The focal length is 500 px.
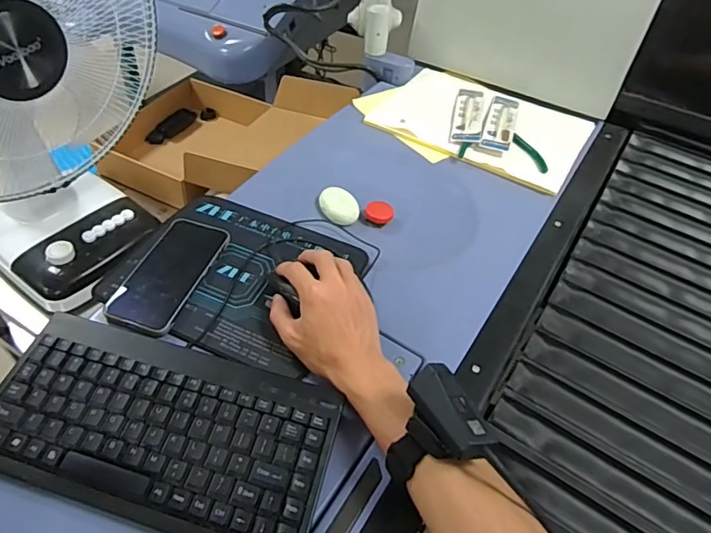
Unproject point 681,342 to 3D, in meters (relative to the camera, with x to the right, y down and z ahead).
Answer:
(0.357, 0.083, 0.595)

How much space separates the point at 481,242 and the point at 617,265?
0.17 m

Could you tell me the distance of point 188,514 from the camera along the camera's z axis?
37.1cm

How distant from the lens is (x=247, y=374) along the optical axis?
45.4 centimetres

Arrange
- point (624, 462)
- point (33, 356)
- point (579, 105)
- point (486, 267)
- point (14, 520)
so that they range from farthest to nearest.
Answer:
point (579, 105) > point (486, 267) > point (624, 462) > point (33, 356) > point (14, 520)

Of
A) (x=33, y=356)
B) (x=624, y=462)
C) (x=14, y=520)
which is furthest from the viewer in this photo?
(x=624, y=462)

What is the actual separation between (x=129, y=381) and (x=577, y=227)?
590 mm

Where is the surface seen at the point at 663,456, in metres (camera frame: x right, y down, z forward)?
(0.272, 0.169, 0.480)

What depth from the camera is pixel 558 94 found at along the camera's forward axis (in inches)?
36.67

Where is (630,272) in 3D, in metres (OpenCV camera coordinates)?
(0.341, 0.007, 0.665)

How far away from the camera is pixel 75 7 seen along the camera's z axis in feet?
2.32

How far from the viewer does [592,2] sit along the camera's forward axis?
0.84 meters

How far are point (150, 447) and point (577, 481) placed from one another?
36.9cm

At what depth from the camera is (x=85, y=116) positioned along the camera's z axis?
2.612 ft

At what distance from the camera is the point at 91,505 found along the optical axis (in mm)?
372

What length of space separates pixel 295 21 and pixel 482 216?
3.575 feet

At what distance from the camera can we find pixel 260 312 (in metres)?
0.53

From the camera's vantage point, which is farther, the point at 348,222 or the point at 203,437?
the point at 348,222

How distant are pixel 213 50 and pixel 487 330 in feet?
4.12

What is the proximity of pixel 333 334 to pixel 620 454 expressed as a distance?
0.28m

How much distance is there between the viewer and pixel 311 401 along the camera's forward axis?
17.41 inches

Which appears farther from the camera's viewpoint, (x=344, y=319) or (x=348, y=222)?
(x=348, y=222)

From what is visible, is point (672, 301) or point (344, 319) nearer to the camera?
point (344, 319)
